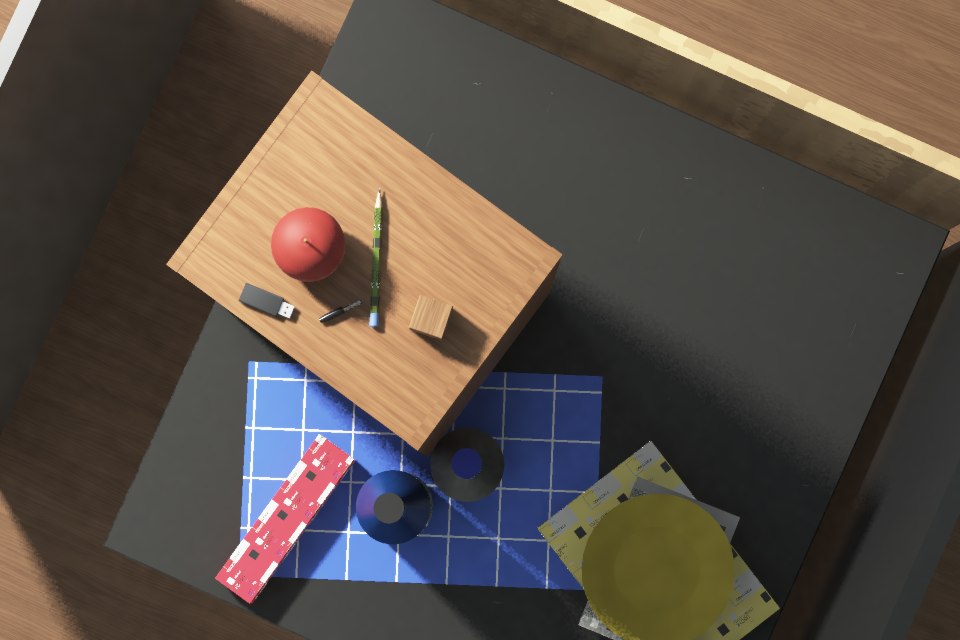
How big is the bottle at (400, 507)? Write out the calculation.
Actual span ≈ 7.8 cm
Endpoints: (356, 507), (432, 507)
Span in pixels = 432 − 356 = 76 px
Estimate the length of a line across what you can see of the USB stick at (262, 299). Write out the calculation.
Actual span ≈ 4.9 cm
Endpoints: (242, 291), (291, 312)
Span in pixels = √((291 − 242)² + (312 − 291)²) = 53 px
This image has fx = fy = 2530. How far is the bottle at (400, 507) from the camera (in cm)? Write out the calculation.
Depth = focal length × actual span ÷ span in pixels = 2530 × 7.8 ÷ 76 = 259.7 cm
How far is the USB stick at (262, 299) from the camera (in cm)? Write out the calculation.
Depth = focal length × actual span ÷ span in pixels = 2530 × 4.9 ÷ 53 = 233.9 cm
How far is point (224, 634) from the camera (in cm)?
348.5
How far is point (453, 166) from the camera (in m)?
2.80
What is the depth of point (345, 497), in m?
2.77
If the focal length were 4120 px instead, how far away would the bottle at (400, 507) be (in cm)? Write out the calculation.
Depth = focal length × actual span ÷ span in pixels = 4120 × 7.8 ÷ 76 = 422.8 cm
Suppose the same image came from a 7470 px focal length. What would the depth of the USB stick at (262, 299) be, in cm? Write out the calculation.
Depth = focal length × actual span ÷ span in pixels = 7470 × 4.9 ÷ 53 = 690.6 cm
